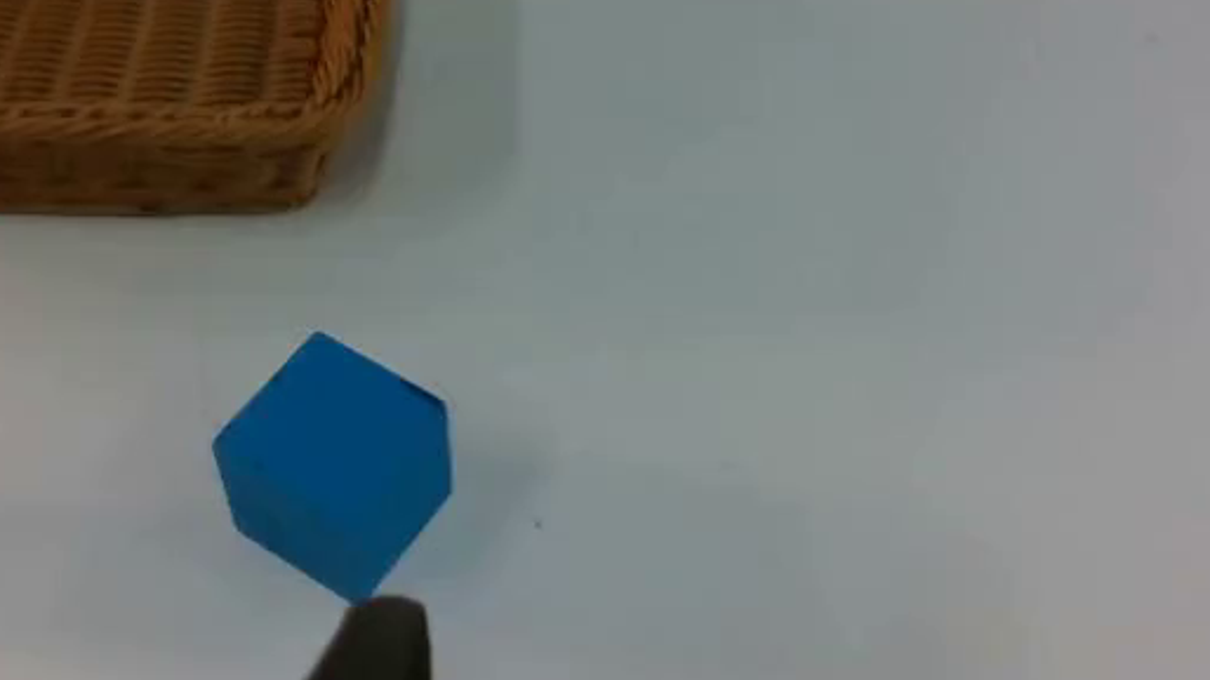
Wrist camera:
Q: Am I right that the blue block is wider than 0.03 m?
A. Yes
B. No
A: A. Yes
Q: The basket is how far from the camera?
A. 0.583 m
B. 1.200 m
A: A. 0.583 m
